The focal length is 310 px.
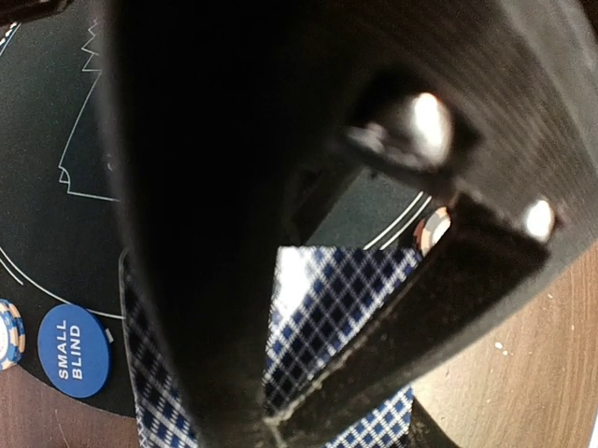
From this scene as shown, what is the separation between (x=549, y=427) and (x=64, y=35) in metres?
0.452

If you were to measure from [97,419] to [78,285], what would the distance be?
0.072 m

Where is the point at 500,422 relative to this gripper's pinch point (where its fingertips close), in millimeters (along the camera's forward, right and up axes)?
(43, 111, -57)

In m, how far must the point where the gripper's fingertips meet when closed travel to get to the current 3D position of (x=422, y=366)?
0.061

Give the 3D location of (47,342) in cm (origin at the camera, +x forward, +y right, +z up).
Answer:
(11.8, -13.5, -5.7)

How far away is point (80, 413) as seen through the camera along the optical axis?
118 mm

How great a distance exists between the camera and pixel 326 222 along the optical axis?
14.8cm

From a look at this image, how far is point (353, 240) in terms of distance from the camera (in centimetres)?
14.7

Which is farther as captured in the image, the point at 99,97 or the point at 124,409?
the point at 99,97

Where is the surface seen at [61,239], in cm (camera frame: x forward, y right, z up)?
(13.3, -13.2, -0.3)

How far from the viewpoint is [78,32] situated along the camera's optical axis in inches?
6.39

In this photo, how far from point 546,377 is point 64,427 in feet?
0.939

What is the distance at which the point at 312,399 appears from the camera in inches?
2.04

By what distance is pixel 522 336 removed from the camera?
0.484 feet

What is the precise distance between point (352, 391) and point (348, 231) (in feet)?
0.342

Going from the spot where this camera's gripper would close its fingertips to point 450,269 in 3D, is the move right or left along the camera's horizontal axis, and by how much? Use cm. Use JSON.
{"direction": "right", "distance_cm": 2.0}

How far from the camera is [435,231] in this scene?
0.138 metres

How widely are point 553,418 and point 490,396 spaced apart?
6.8 centimetres

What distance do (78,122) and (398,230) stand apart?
0.639 feet

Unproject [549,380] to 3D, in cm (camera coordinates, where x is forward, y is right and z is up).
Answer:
(14.3, 15.3, -9.3)

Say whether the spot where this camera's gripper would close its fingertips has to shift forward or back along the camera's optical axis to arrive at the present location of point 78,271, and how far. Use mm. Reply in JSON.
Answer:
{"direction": "forward", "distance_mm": 38}

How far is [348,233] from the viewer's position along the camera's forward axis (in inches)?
5.80

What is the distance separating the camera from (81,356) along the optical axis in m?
0.119
